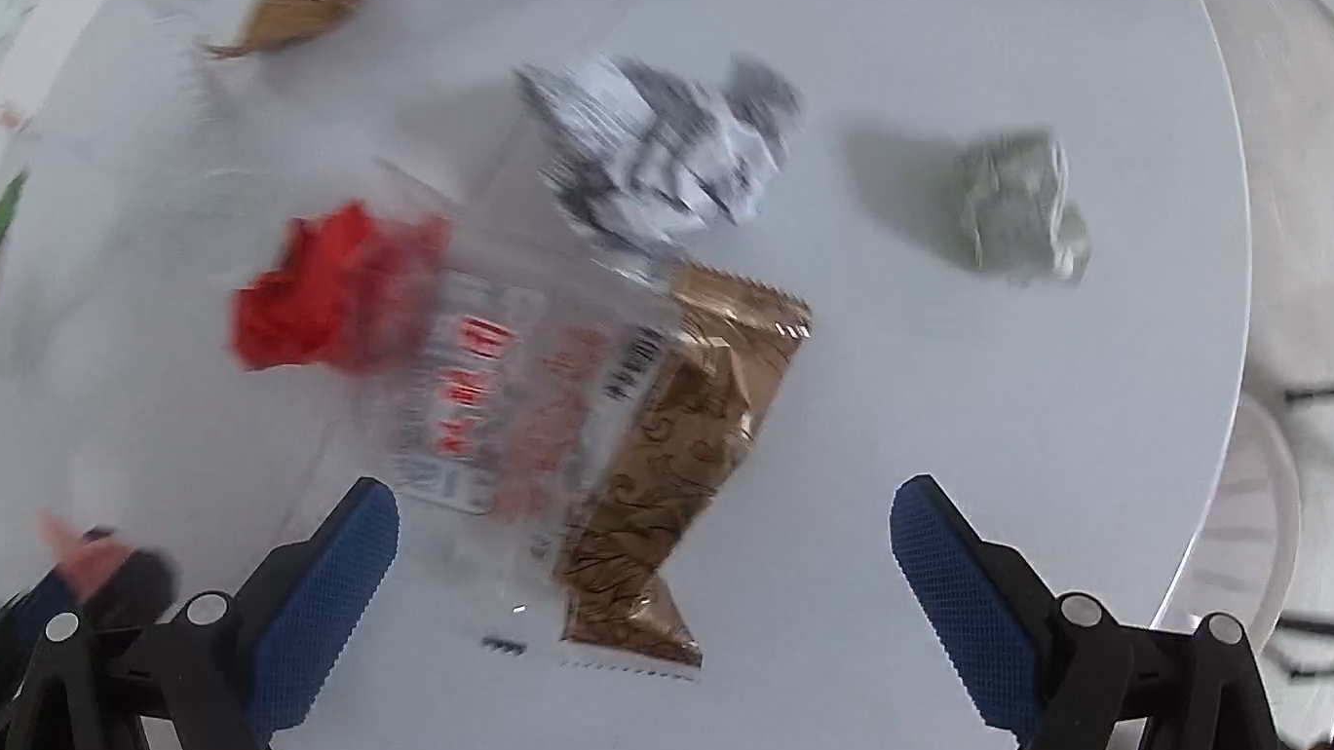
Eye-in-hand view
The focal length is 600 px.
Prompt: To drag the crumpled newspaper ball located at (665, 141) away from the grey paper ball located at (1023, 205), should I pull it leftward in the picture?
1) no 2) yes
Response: 2

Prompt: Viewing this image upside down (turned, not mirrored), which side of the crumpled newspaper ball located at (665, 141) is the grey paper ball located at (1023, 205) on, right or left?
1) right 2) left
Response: 2

